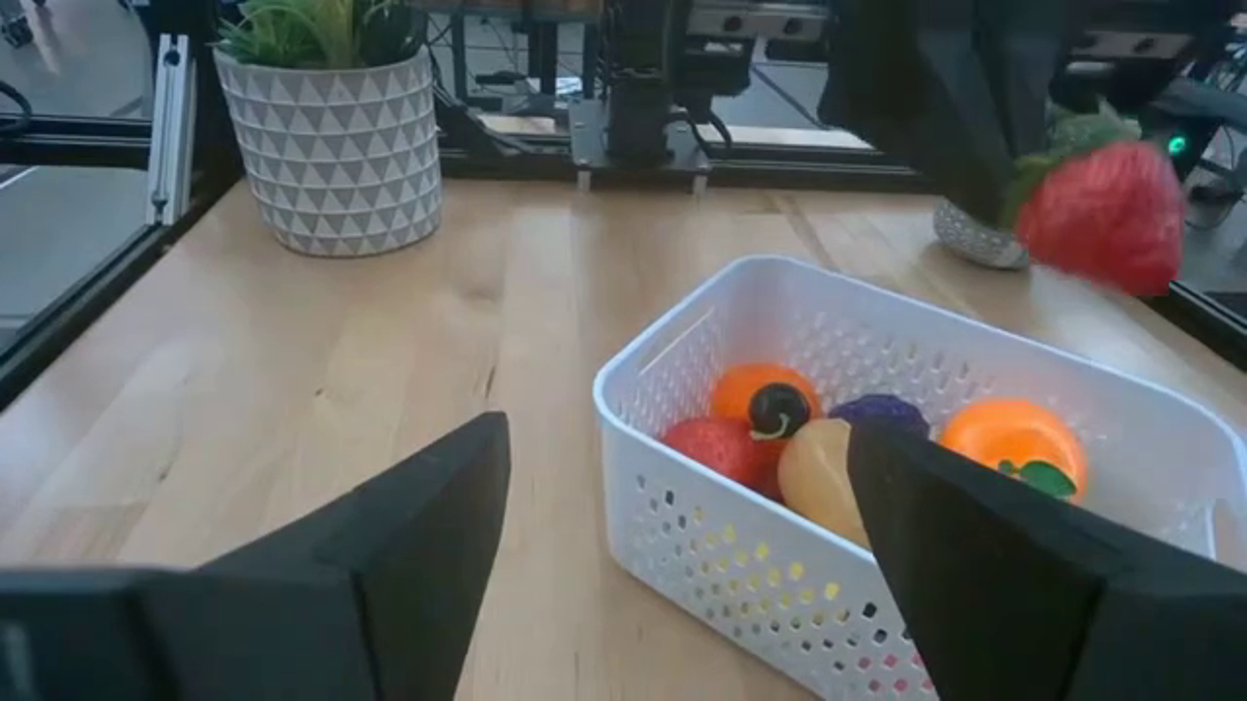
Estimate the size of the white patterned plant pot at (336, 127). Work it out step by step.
True size ≈ 12.4 cm
Edge pixels: (329, 71), (329, 256)
Apparent size = 256 − 71 = 185 px
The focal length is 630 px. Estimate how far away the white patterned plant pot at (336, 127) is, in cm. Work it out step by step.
Depth = focal length × true size ÷ apparent size = 630 × 12.4 ÷ 185 = 42.2 cm
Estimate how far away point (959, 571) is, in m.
0.078
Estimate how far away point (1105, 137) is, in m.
0.154
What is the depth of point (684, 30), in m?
0.219
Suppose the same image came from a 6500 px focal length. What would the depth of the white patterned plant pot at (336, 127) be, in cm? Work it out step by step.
Depth = focal length × true size ÷ apparent size = 6500 × 12.4 ÷ 185 = 435.7 cm
